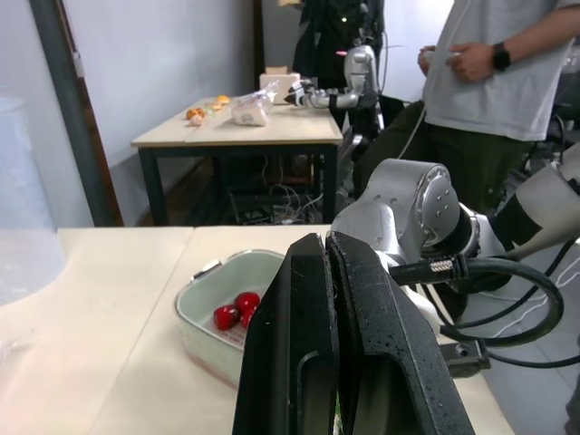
Distance of the person at pixel (489,72) from the lens? Answer: The person at pixel (489,72) sits 929 millimeters from the camera.
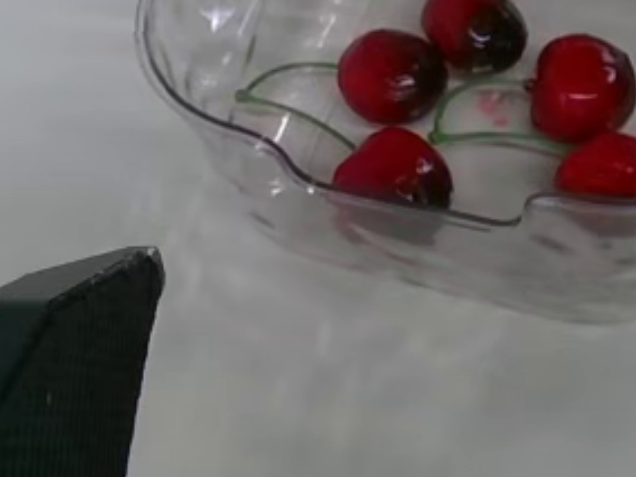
Distance of point (529,54) from the lens? Answer: Point (529,54) sits 264 millimeters from the camera.
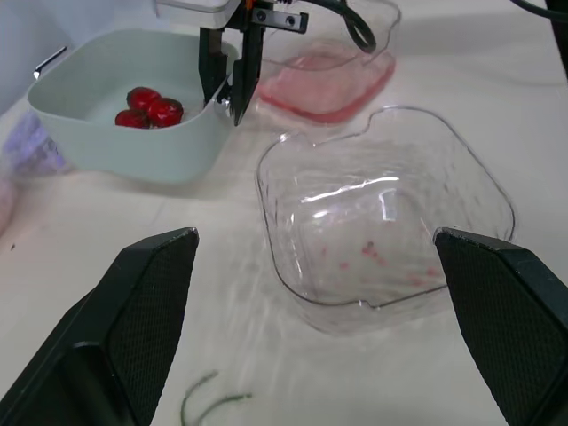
Distance of point (17,232) from the lens? Answer: Point (17,232) sits 382 millimeters from the camera.
